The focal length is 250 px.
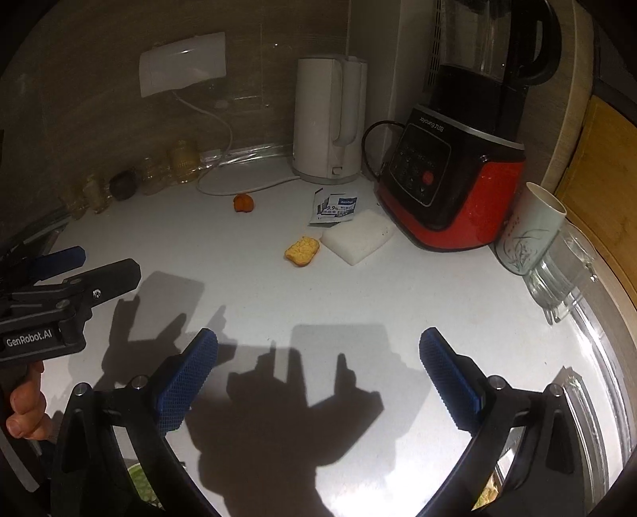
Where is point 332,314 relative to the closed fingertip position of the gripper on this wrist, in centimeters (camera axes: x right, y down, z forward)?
(1.5, 2.2, 13.8)

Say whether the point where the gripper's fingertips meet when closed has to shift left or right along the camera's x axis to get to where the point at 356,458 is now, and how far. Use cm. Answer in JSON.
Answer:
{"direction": "right", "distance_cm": 3.3}

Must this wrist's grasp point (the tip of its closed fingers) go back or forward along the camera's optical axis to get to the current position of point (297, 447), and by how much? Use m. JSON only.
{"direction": "forward", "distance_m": 0.038}

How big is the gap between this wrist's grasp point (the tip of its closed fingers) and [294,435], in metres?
0.126

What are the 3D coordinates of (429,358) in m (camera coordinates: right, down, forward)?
(0.051, 0.044, 0.097)

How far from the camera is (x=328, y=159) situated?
1.412ft

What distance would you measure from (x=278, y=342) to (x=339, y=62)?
16.24 inches

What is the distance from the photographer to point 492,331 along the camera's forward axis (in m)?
0.246

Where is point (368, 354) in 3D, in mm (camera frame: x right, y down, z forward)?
(52, 95, 234)

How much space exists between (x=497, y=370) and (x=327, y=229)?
0.293 metres

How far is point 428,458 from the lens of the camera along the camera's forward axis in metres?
0.153

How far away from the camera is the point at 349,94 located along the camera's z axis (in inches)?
11.84

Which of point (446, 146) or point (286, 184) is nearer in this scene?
point (446, 146)

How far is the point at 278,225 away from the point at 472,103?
34.0 cm

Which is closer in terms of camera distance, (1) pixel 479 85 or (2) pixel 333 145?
(1) pixel 479 85

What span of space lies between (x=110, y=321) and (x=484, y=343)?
0.478 m

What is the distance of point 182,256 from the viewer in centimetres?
32.0

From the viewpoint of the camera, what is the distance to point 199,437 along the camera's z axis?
16.2cm

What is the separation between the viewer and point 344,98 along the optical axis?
1.005 ft

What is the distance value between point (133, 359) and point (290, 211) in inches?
12.68

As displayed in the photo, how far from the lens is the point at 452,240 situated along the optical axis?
320 millimetres

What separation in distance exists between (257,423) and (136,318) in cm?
19.9

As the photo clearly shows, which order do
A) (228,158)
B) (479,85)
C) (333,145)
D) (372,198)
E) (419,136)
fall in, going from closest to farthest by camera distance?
(479,85) < (419,136) < (333,145) < (372,198) < (228,158)

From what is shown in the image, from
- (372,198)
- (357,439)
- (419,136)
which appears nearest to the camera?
(357,439)

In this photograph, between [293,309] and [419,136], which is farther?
[419,136]

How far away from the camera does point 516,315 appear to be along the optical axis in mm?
261

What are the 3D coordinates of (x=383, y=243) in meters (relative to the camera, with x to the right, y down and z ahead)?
(0.095, -0.027, 0.346)
